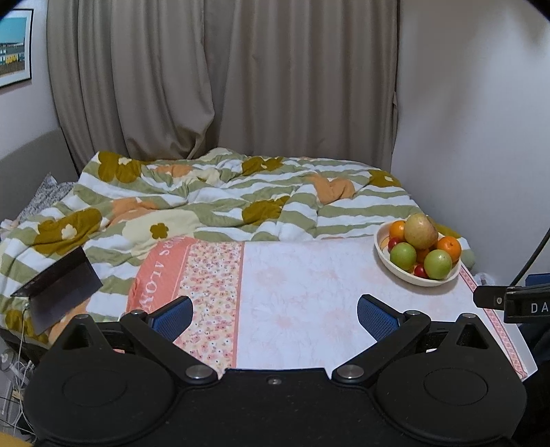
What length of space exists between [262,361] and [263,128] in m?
1.402

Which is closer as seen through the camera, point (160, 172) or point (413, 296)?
point (413, 296)

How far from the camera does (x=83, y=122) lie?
1.141 m

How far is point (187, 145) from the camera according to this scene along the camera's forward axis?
4.509 ft

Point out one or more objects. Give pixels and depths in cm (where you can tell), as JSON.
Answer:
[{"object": "green-striped flowered duvet", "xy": [220, 203], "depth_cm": 97.0}, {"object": "cream bowl", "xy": [395, 272], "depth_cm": 42.3}, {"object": "table", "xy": [309, 296], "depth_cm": 40.9}, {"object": "pink lettered band", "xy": [162, 272]}, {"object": "large yellow-red apple", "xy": [420, 230], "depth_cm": 42.0}]

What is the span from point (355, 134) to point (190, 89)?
1.032 m

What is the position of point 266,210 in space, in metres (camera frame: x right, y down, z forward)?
(-0.031, -0.104, 0.915)

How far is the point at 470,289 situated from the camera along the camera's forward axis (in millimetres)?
399

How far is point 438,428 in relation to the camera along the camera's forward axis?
35 mm

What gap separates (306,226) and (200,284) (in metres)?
0.495

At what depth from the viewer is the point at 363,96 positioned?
1316 mm

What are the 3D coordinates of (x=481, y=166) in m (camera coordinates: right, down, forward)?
(0.805, -0.289, 0.732)

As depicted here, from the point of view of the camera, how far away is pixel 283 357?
1.051 feet

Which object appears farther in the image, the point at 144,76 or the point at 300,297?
the point at 144,76

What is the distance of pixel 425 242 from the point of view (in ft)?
1.382

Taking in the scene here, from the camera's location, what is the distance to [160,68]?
1.051 meters

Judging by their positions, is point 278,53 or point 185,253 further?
point 278,53

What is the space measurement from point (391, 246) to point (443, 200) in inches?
31.04
